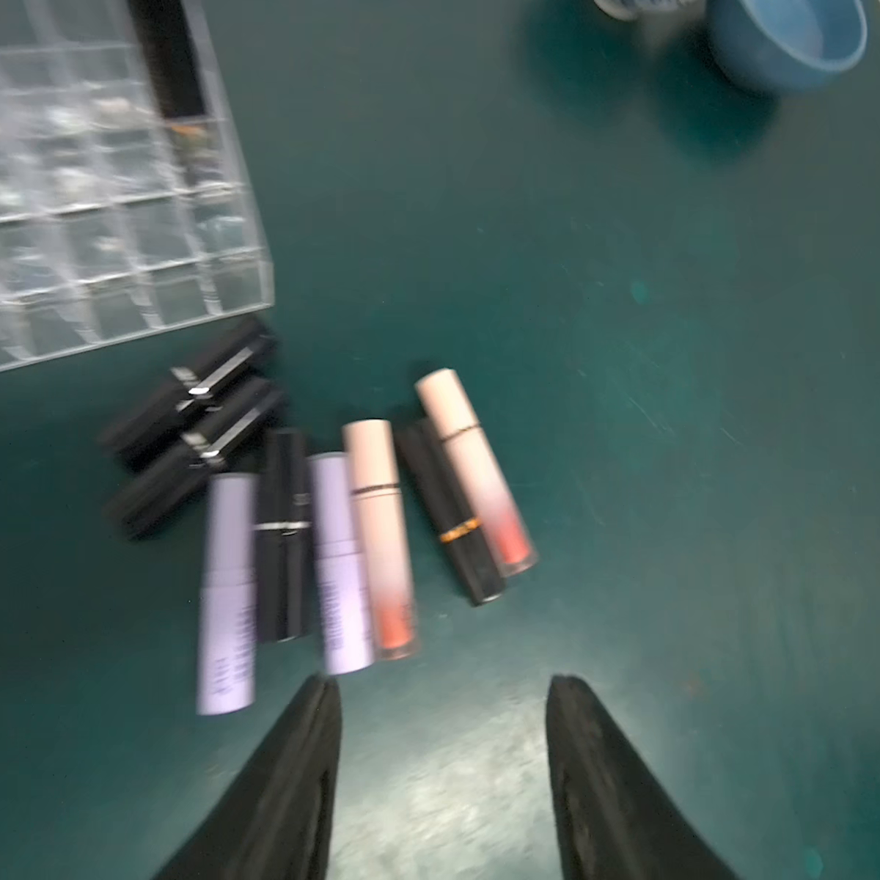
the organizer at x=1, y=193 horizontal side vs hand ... Left.
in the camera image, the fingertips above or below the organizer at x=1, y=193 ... Below.
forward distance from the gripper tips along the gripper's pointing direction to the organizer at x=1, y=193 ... 6in.
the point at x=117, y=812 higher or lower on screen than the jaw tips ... Lower.
